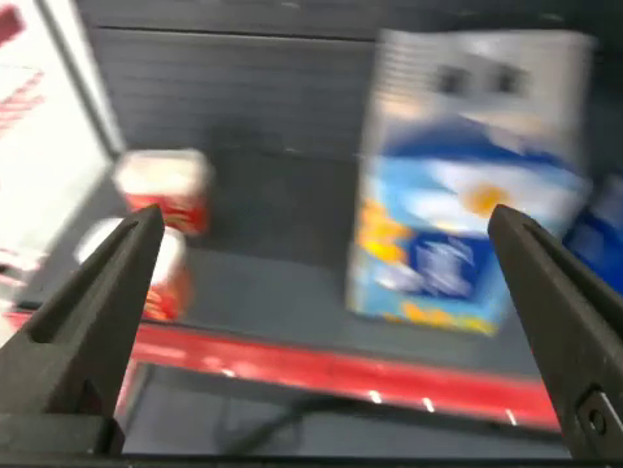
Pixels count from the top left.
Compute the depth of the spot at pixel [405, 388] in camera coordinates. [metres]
Around 0.414 m
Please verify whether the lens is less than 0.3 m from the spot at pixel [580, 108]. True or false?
False
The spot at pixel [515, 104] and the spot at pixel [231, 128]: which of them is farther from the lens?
The spot at pixel [231, 128]
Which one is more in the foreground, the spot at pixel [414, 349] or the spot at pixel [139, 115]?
The spot at pixel [414, 349]
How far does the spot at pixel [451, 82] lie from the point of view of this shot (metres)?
Around 0.301 m
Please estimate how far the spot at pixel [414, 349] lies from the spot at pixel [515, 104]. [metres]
Around 0.234 m
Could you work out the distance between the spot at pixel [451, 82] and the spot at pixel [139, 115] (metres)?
Around 0.464 m
